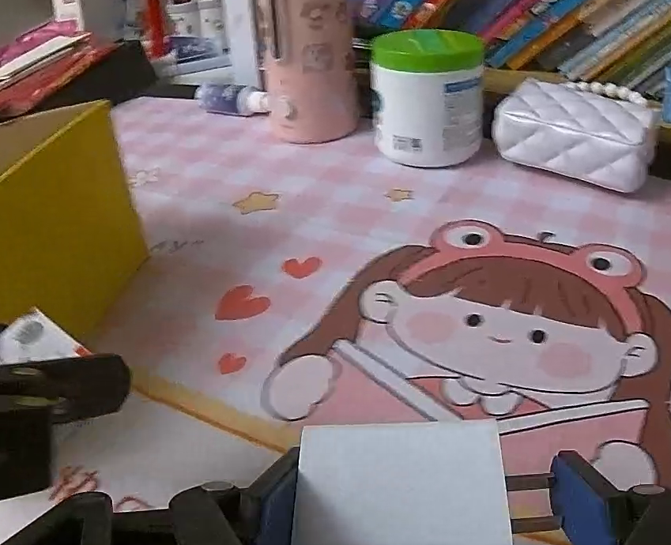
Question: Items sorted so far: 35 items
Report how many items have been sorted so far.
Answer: So far, 35 items have been sorted.

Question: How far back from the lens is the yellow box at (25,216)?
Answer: 280 mm

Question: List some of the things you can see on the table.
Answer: yellow box, pink tumbler, white tub, quilted purse, small tube, white block

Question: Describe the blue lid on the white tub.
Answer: The lid on the white tub is green, not blue.

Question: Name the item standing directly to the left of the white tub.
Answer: a pink tumbler

